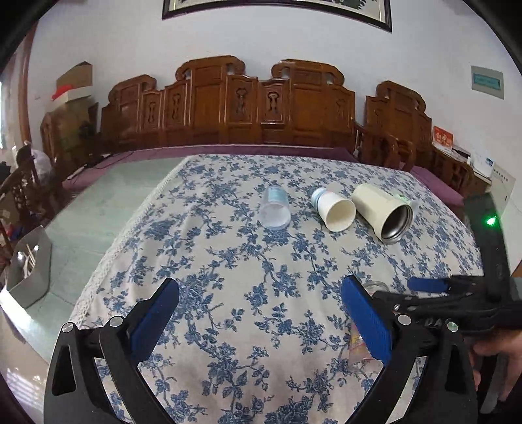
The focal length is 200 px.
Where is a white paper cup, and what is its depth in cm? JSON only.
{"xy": [338, 211], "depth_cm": 36.1}
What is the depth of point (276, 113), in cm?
122.8
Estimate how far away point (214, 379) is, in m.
0.17
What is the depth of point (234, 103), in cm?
121.1
